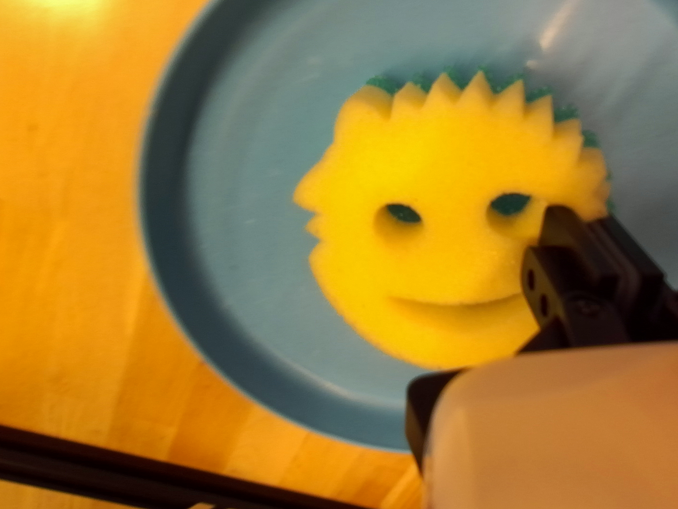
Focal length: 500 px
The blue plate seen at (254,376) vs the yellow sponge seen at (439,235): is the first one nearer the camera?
No.
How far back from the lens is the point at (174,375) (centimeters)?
Estimated at 27.3 cm.
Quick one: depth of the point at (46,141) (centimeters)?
Approximately 20.2 cm.
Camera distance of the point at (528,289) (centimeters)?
The depth is 14.2 cm.
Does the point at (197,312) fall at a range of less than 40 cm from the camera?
Yes.
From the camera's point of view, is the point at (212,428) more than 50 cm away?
No.
